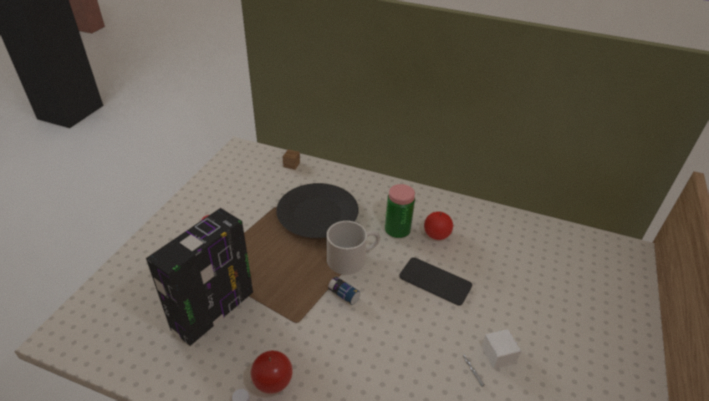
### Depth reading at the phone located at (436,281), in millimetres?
1106 mm

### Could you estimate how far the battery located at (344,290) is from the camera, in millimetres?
1052 mm

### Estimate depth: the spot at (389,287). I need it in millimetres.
1099 mm

